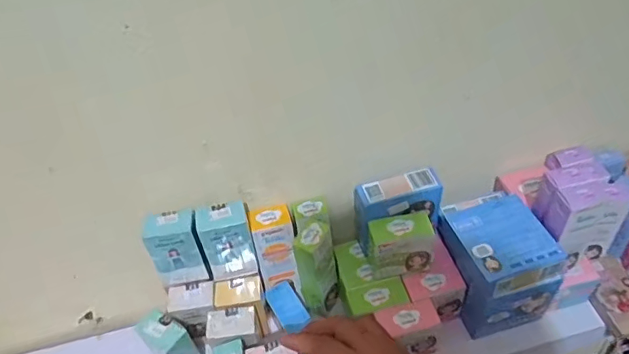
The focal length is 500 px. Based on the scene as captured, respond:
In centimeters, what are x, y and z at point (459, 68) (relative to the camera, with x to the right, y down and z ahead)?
(17.7, -13.3, 61.1)

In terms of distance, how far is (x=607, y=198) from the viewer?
20.84 inches

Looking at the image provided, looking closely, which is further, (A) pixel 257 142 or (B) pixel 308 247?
(A) pixel 257 142

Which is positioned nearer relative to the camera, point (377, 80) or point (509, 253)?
point (509, 253)

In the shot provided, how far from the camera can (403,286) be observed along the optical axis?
52.5 centimetres

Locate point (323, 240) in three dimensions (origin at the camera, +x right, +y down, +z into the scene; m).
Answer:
(0.009, 0.063, 0.499)

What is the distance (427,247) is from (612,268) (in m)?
0.244

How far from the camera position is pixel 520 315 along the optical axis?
0.523 metres

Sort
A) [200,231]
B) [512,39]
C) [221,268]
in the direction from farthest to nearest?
1. [512,39]
2. [221,268]
3. [200,231]

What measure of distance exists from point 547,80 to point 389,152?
0.649ft

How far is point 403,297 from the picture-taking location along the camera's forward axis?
1.701 ft

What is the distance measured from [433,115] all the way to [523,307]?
0.820 ft

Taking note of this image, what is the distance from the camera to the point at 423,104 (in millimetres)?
633

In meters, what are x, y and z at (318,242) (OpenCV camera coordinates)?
(0.004, 0.064, 0.492)

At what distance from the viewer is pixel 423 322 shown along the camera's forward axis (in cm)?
49.9

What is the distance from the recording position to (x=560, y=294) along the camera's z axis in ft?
1.778

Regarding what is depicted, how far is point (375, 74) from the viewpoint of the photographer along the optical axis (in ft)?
2.019

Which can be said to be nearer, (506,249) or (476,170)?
(506,249)

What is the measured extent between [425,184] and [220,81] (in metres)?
0.263

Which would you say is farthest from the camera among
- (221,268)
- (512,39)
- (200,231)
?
(512,39)

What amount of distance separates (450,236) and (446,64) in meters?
0.221

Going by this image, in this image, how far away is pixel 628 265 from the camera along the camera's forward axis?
0.588 meters

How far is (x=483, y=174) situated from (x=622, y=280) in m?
0.190
